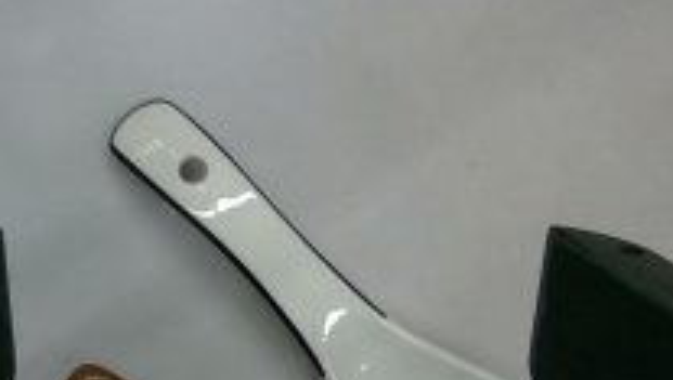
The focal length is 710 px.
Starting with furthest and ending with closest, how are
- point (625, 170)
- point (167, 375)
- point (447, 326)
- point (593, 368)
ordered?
point (625, 170) → point (447, 326) → point (167, 375) → point (593, 368)

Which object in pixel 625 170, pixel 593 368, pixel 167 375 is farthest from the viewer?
pixel 625 170

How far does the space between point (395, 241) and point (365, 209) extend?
0.010 metres

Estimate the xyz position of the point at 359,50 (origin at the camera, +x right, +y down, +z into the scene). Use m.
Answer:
(0.005, -0.033, 0.174)

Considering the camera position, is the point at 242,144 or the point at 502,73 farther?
the point at 502,73

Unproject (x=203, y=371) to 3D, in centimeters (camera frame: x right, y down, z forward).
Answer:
(-2.8, 3.9, 14.6)

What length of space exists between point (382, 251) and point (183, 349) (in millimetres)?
50

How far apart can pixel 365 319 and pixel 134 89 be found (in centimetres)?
7.1

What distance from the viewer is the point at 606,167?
0.190 meters

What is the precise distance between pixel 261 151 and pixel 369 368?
0.053 metres

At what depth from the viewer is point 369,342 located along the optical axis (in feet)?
0.496

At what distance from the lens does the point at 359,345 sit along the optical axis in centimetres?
15.0

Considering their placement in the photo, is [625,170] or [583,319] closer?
[583,319]

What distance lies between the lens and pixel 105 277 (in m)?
0.143

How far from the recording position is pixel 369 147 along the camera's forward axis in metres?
0.170

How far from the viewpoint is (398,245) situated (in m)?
0.167

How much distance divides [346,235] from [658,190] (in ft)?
0.278

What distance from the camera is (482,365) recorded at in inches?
6.58

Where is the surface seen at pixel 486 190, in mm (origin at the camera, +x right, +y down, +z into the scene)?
(35, 0, 177)

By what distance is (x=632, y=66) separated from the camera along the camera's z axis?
0.200m

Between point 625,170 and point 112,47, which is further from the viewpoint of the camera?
point 625,170

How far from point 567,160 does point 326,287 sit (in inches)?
2.93

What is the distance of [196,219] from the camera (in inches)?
5.67
